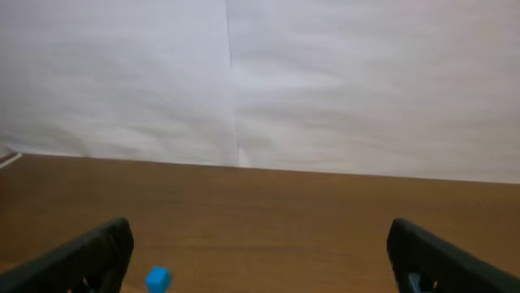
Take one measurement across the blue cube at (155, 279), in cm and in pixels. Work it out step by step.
True span: about 4.0 cm
Endpoints: (145, 279), (171, 279)
Span in pixels = 171 - 145 = 26 px
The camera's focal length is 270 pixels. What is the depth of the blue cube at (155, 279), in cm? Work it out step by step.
Depth = focal length * true span / span in pixels = 270 * 4.0 / 26 = 41.5 cm
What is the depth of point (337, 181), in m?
0.661
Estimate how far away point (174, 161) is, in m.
0.801
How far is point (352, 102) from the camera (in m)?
0.602
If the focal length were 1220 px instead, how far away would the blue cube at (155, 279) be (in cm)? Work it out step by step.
Depth = focal length * true span / span in pixels = 1220 * 4.0 / 26 = 187.7 cm
